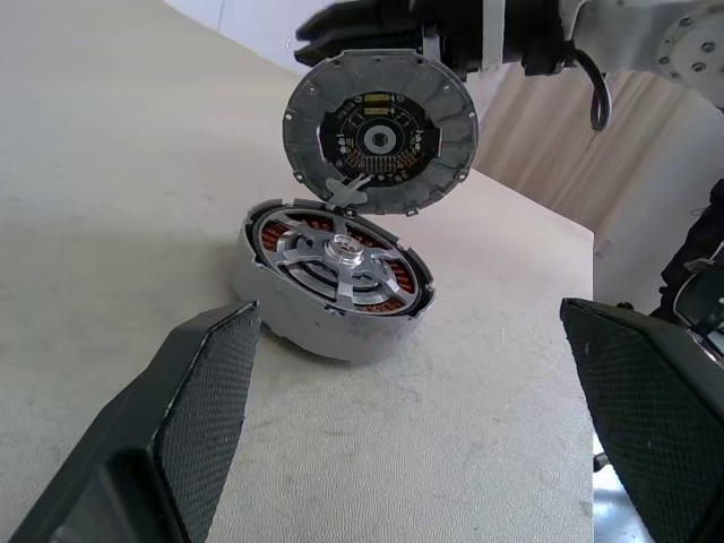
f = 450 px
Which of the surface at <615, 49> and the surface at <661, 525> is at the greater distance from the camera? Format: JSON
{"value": "surface at <615, 49>"}
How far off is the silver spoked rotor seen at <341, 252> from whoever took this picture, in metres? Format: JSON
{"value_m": 0.207}
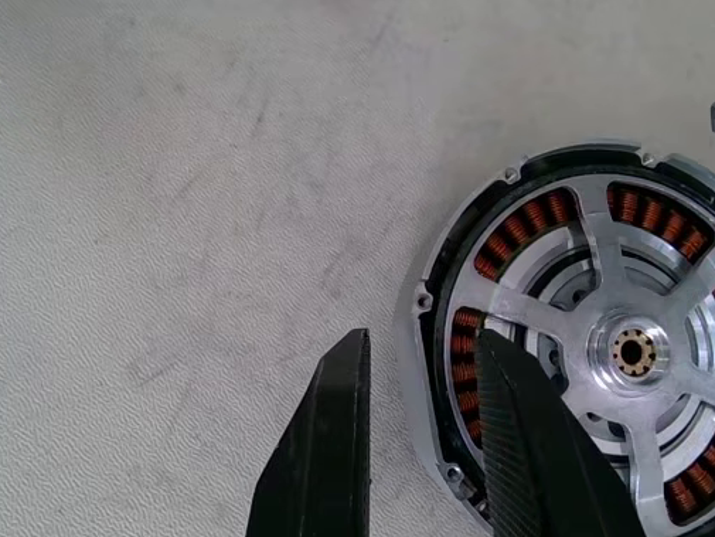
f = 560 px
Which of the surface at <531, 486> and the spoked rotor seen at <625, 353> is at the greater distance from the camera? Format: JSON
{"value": "spoked rotor seen at <625, 353>"}
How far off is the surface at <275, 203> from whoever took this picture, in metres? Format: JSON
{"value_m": 0.141}
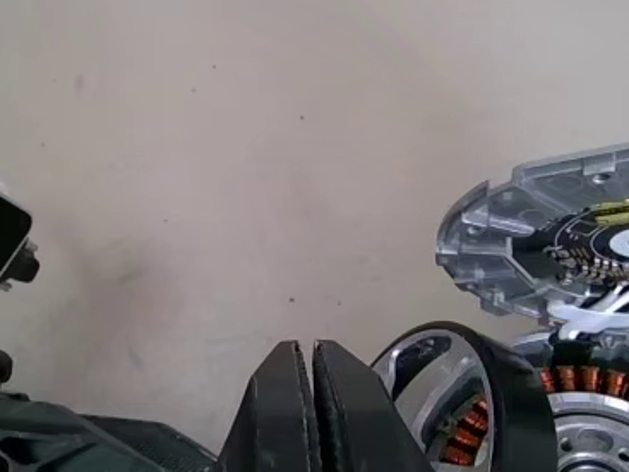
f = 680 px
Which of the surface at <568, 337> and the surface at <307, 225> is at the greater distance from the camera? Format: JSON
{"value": "surface at <307, 225>"}
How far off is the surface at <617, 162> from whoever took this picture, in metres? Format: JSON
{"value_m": 0.126}
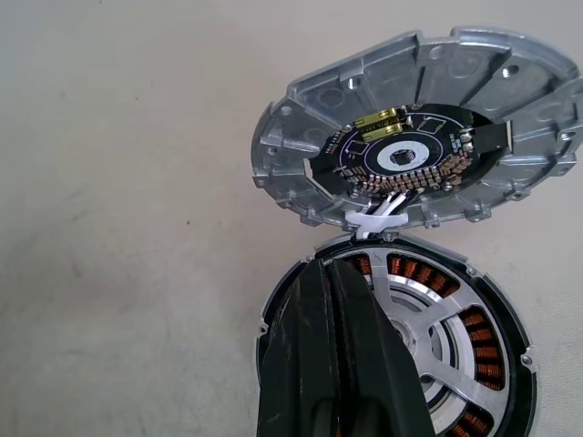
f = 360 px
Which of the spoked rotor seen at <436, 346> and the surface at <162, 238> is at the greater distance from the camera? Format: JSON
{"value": "surface at <162, 238>"}
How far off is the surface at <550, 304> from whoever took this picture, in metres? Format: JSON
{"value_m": 0.145}
